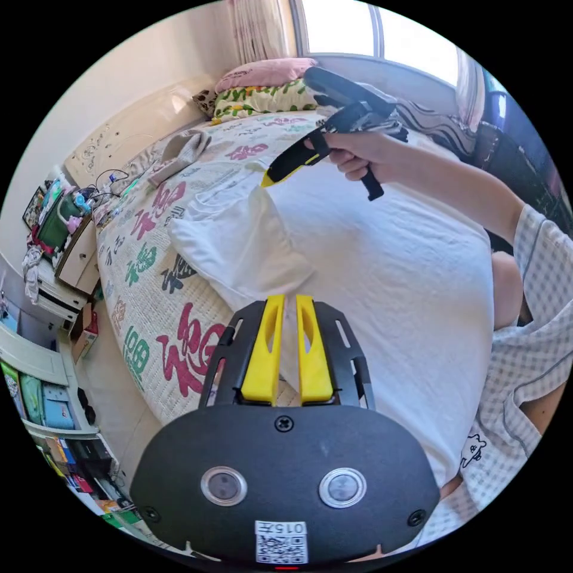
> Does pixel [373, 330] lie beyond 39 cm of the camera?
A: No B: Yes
A
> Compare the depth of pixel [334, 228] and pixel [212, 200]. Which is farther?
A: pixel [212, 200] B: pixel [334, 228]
A
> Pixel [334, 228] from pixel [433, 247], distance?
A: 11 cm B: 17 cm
B
